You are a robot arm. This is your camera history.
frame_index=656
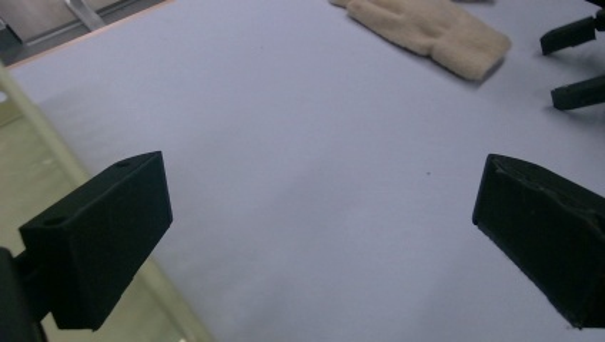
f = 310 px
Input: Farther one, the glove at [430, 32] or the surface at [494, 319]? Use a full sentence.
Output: Of the glove at [430, 32] and the surface at [494, 319], the one with the larger depth is the glove at [430, 32].
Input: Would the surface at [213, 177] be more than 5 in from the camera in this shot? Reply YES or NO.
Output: YES
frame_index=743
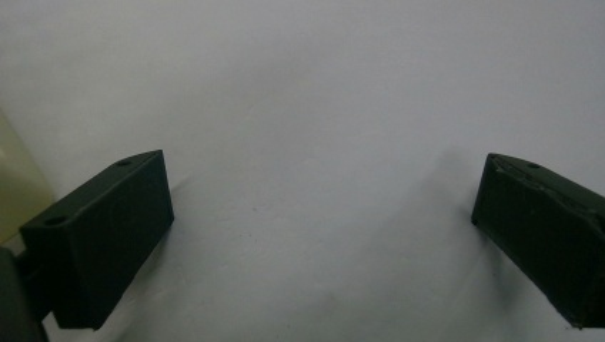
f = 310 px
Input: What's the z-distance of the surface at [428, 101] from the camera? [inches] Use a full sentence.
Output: The surface at [428, 101] lies at roughly 4.6 in from the camera.
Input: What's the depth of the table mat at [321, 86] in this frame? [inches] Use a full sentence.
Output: The table mat at [321, 86] lies at roughly 4.6 in from the camera.
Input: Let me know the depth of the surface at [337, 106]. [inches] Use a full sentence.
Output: The surface at [337, 106] appears at a camera distance of 4.5 in.
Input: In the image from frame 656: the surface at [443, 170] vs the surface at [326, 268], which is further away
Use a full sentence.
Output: Of the surface at [443, 170] and the surface at [326, 268], the one farther from the camera is the surface at [443, 170].
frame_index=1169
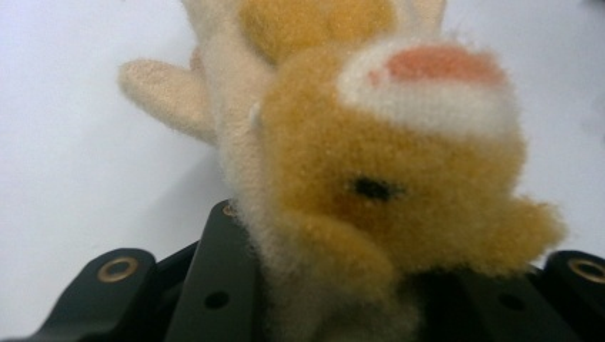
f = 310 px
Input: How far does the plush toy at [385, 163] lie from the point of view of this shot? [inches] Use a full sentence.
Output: The camera is separated from the plush toy at [385, 163] by 2.2 in.
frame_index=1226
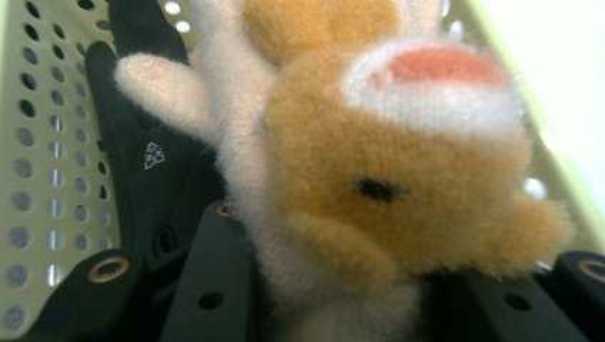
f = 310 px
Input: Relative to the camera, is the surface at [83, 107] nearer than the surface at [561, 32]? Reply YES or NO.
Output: YES
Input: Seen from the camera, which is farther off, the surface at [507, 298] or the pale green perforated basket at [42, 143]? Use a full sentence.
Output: Of the pair the surface at [507, 298] and the pale green perforated basket at [42, 143], the one farther out is the pale green perforated basket at [42, 143].
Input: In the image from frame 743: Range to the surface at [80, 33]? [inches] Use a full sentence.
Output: The surface at [80, 33] sits 4.9 in from the camera.
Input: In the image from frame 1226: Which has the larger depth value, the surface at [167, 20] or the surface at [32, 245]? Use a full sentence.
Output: Comparing the surface at [32, 245] and the surface at [167, 20], the more distant object is the surface at [167, 20].
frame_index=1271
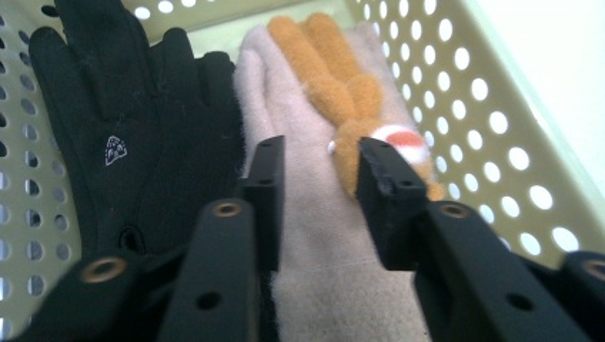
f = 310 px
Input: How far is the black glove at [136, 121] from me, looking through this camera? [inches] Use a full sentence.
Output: The black glove at [136, 121] sits 5.8 in from the camera.
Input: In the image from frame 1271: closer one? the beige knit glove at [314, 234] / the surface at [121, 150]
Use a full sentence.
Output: Weighing the beige knit glove at [314, 234] against the surface at [121, 150] for camera distance, the nearer is the beige knit glove at [314, 234].
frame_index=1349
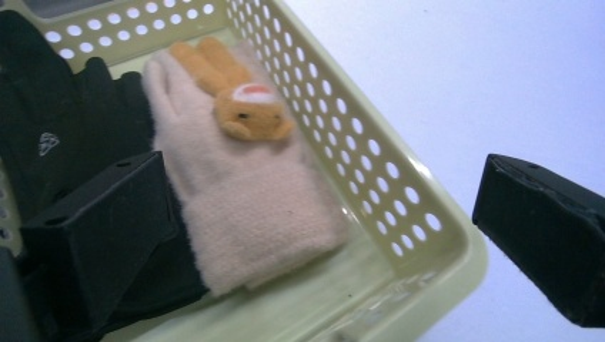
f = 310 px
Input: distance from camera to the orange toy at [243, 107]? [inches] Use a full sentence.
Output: The camera sees the orange toy at [243, 107] at a depth of 6.7 in.
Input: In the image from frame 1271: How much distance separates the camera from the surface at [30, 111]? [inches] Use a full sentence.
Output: Along the camera's viewing axis, the surface at [30, 111] is 6.2 in out.
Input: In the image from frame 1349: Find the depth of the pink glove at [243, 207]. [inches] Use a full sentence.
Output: The depth of the pink glove at [243, 207] is 6.3 in.
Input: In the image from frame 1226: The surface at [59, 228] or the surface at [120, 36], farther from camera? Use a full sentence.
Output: Comparing how far the surface at [59, 228] and the surface at [120, 36] are from the camera, the farther is the surface at [120, 36].
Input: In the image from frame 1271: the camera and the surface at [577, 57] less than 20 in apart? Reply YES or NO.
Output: YES
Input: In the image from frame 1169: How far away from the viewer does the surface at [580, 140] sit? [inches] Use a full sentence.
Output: The surface at [580, 140] is at a depth of 6.6 in.
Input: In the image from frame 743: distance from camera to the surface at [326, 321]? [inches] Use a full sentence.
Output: The camera sees the surface at [326, 321] at a depth of 3.4 in.
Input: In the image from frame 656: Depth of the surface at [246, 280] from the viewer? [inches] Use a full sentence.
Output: The surface at [246, 280] lies at roughly 7.7 in from the camera.
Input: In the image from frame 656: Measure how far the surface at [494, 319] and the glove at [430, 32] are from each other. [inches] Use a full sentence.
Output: A straight line from the surface at [494, 319] to the glove at [430, 32] would be 10.0 in long.
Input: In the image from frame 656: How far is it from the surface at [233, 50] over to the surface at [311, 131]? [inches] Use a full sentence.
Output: The Euclidean distance from the surface at [233, 50] to the surface at [311, 131] measures 5.0 in.
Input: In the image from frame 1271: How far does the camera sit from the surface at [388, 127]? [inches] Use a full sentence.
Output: The surface at [388, 127] appears at a camera distance of 4.7 in.
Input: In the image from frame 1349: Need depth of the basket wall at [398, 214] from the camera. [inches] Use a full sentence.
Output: The camera is separated from the basket wall at [398, 214] by 6.3 in.
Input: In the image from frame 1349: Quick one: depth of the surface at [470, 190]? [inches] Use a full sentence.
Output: The surface at [470, 190] appears at a camera distance of 8.9 in.
